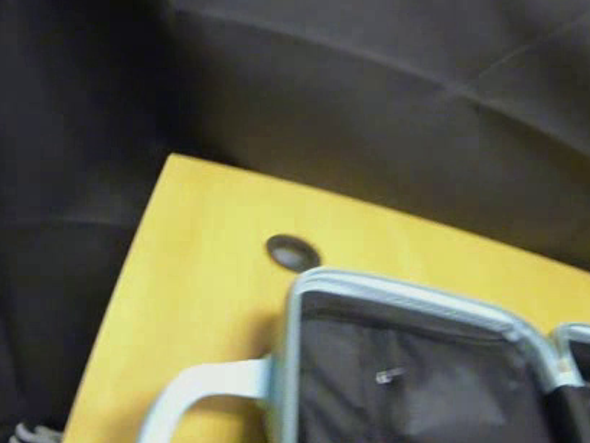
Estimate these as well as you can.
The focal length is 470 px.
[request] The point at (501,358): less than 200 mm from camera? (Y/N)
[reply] N
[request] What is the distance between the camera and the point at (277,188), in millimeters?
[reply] Roughly 508 mm from the viewpoint.
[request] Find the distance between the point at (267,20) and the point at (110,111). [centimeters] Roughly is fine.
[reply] It's about 20 cm.
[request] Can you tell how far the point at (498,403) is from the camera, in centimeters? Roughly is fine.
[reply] Somewhere near 26 cm.
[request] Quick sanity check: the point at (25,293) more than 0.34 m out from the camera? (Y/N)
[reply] Y
